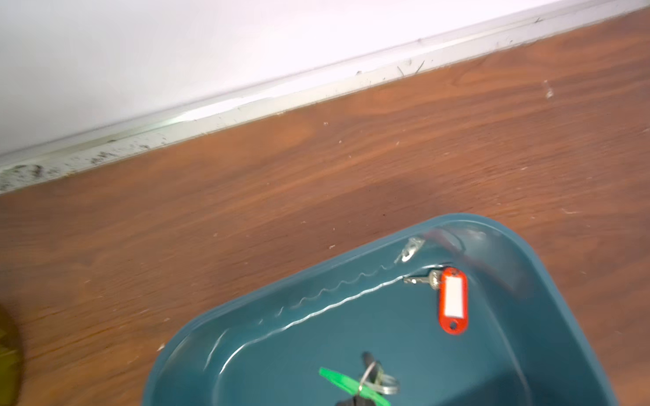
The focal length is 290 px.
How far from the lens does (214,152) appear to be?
0.979 ft

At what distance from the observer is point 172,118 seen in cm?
31.6

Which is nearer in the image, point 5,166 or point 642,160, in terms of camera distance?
point 642,160

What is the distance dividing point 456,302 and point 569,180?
0.537ft

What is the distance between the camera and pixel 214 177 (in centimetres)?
28.8

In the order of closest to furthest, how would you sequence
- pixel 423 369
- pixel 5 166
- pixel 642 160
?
pixel 423 369 < pixel 642 160 < pixel 5 166

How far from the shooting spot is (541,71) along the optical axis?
0.315 m

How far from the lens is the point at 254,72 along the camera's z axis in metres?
0.306

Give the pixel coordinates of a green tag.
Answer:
(352,387)

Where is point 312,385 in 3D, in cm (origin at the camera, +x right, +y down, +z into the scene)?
(-0.9, 12.5, 20.5)

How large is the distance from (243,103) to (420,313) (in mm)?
256

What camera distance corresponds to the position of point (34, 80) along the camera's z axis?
0.848ft

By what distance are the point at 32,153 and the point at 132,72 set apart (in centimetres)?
13.5

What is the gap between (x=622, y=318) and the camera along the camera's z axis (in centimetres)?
21.3

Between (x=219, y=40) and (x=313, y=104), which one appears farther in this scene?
(x=313, y=104)

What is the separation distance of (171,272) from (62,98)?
16.6cm

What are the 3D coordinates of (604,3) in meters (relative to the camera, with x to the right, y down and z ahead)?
(0.318, -0.211, 0.341)

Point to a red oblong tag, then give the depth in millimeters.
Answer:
(453, 300), 214 millimeters

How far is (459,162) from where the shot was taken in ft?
0.909
